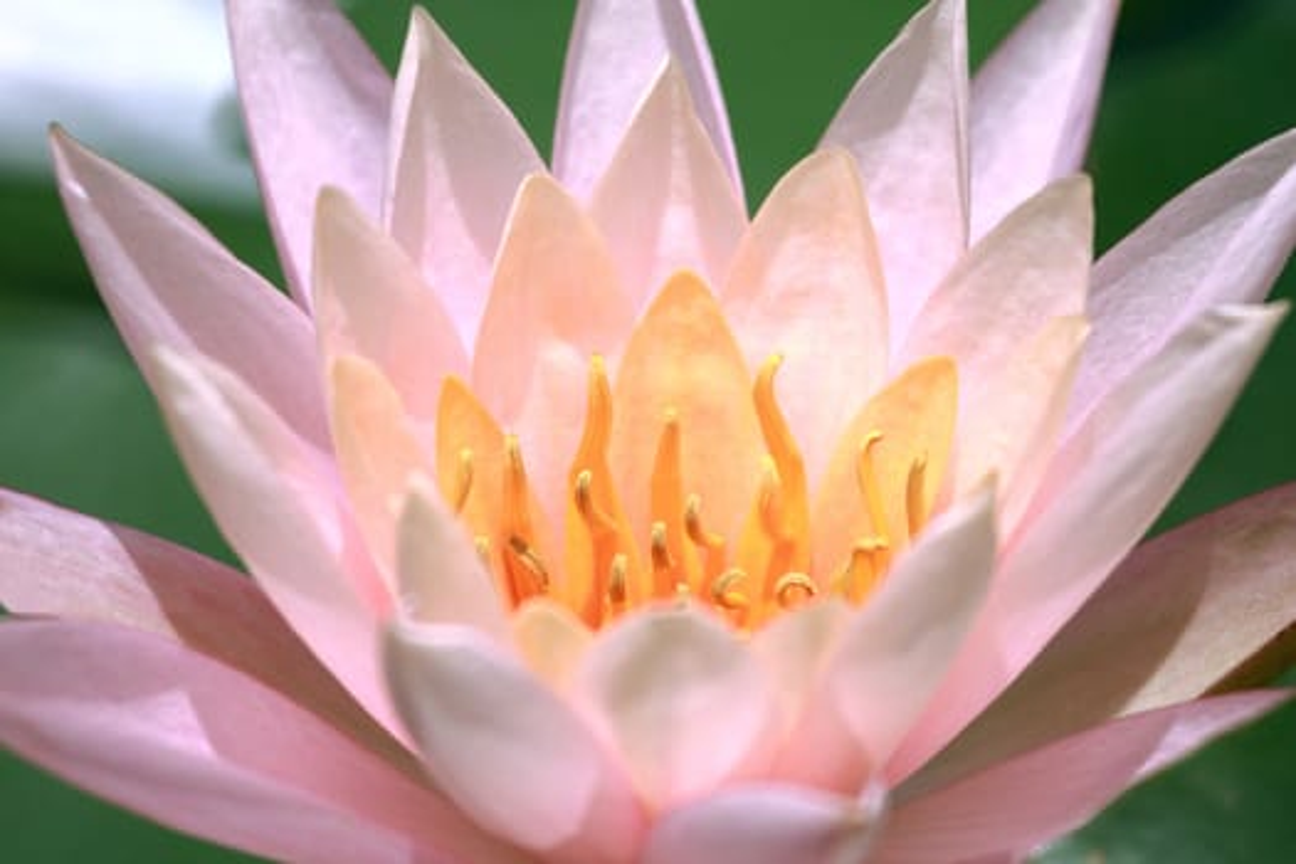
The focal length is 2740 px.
> please estimate depth for the flower's yellow core near (680, 514)
Options: 20.0cm | 33.9cm
20.0cm
> please estimate depth for the yellow stamen near (872, 485)
Options: 19.0cm | 35.8cm
19.0cm
> please estimate depth for the spot at pixel (188, 304)
Options: 11.9cm | 31.0cm | 7.4cm | 19.2cm
19.2cm
> please estimate depth for the pink petal near (1097, 509)
Options: 2.1cm | 4.2cm | 17.3cm | 8.6cm
17.3cm
